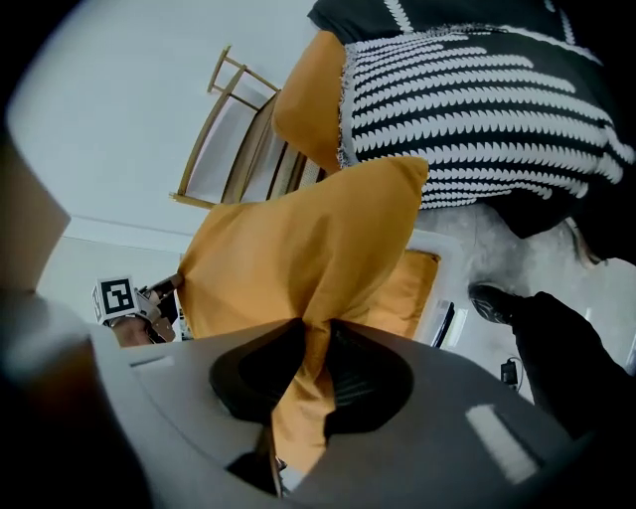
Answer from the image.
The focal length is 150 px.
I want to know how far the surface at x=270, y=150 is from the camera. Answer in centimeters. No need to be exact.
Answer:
87
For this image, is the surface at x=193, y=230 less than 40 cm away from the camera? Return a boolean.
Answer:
false
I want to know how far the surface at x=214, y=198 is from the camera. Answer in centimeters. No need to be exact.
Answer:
73
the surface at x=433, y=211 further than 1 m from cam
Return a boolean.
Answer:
false
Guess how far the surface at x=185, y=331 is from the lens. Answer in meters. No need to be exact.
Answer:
1.04
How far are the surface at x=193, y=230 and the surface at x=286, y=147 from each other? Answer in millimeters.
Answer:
824
